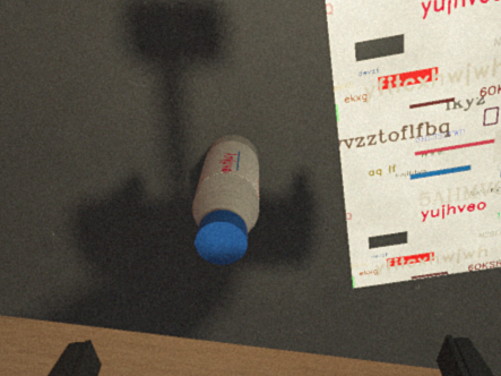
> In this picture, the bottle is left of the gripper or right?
Left.
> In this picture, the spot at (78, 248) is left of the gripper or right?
Left.
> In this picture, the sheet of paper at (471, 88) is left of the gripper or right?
Right.
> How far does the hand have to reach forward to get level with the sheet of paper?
About 0.232 meters.
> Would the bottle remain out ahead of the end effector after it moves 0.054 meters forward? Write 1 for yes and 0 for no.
1
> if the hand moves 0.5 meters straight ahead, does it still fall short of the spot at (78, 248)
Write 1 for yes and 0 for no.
0
